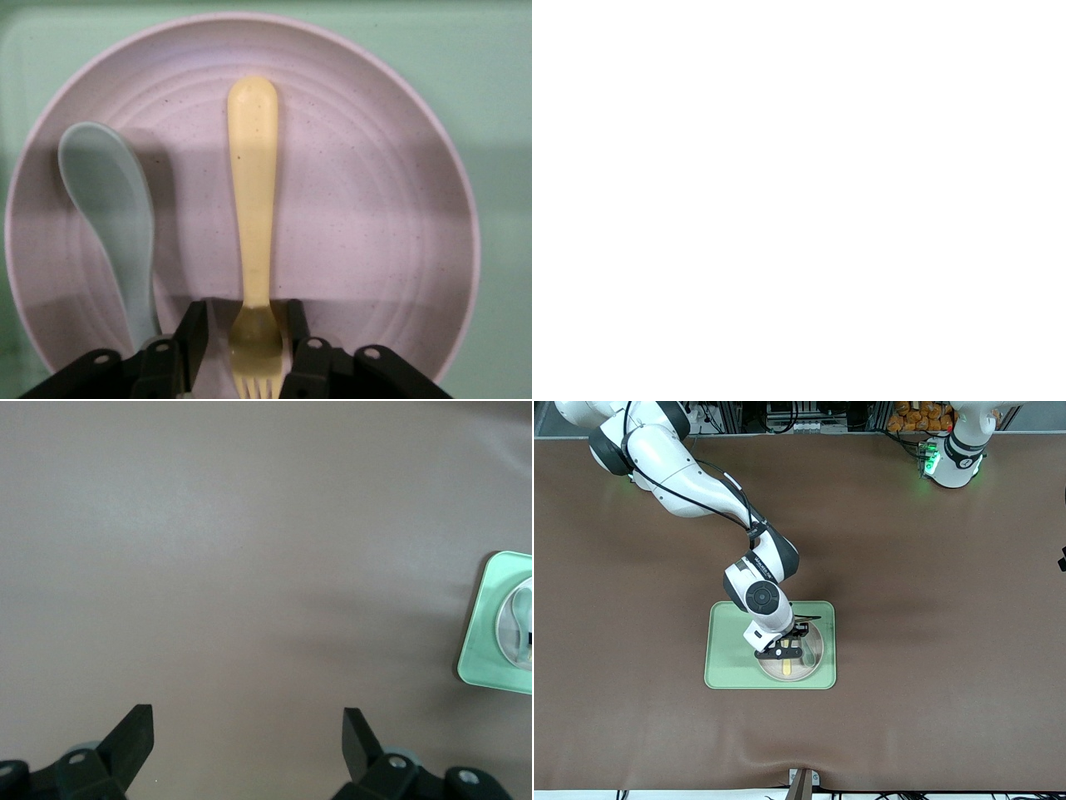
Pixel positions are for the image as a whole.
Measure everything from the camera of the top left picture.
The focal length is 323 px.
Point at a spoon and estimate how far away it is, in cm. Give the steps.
Pixel: (108, 192)
Edge pixels: (80, 123), (153, 295)
Size in pixels = √((153 − 80)² + (295 − 123)²) = 187 px
True size ≈ 8.0 cm
Depth = focal length × true size ÷ size in pixels = 323 × 8.0 ÷ 187 = 13.8 cm
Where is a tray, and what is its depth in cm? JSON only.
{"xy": [499, 67], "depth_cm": 13.7}
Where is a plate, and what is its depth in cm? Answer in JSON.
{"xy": [374, 208], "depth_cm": 14.6}
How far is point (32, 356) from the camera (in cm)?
17.2
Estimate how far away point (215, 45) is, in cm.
13.2
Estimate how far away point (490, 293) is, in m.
0.150
